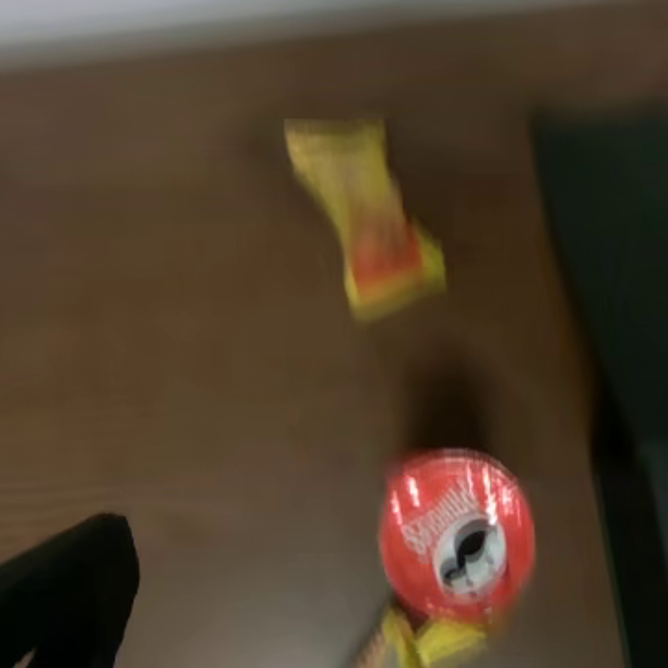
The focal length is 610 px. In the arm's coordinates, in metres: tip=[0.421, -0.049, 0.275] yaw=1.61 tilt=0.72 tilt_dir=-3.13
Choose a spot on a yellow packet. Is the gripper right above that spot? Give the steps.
Yellow packet: at (334, 147)
Spot straight below the gripper: (397, 513)
Error right in the picture ≈ -0.041 m
Error up in the picture ≈ 0.222 m
Picture right, in the arm's axes = (cos(yaw), sin(yaw)) = (cos(1.61), sin(1.61)) = (-0.039, 0.999)
Picture up, in the arm's axes = (-sin(yaw), cos(yaw)) = (-0.999, -0.039)
Move = error right × picture right + error up × picture up = -0.041 × (-0.039, 0.999) + 0.222 × (-0.999, -0.039) = (-0.220, -0.050) m
New position = tip + move = (0.421, -0.049) + (-0.220, -0.050) = (0.201, -0.099) m
Length of the move = √((-0.220)² + (-0.050)²) = 0.226 m
Lined up (within 0.02 m)? 0.226 ≥ 0.02, so no
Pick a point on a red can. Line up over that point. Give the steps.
Red can: at (459, 522)
Spot straight below the gripper: (397, 513)
Error right in the picture ≈ 0.028 m
Error up in the picture ≈ -0.004 m
Picture right, in the arm's axes = (cos(yaw), sin(yaw)) = (cos(1.61), sin(1.61)) = (-0.039, 0.999)
Picture up, in the arm's axes = (-sin(yaw), cos(yaw)) = (-0.999, -0.039)
Move = error right × picture right + error up × picture up = 0.028 × (-0.039, 0.999) + (-0.004) × (-0.999, -0.039) = (0.003, 0.028) m
New position = tip + move = (0.421, -0.049) + (0.003, 0.028) = (0.424, -0.021) m
Length of the move = √(0.003² + 0.028²) = 0.028 m
Lined up before moving (within 0.02 m)? 0.028 ≥ 0.02, so no
